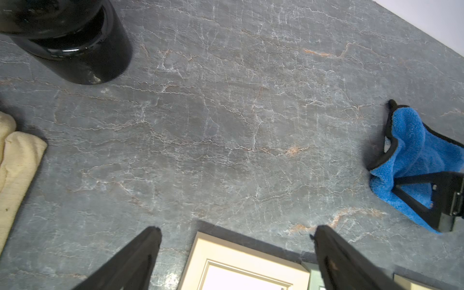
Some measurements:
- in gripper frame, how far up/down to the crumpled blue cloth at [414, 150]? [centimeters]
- down: 3.9 cm
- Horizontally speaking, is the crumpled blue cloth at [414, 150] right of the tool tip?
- yes
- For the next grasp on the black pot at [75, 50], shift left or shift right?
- left
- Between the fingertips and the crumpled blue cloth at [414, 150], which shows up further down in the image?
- the fingertips
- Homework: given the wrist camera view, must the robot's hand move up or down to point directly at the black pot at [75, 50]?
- up
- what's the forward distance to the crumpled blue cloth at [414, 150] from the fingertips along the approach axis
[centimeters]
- 16.2 cm
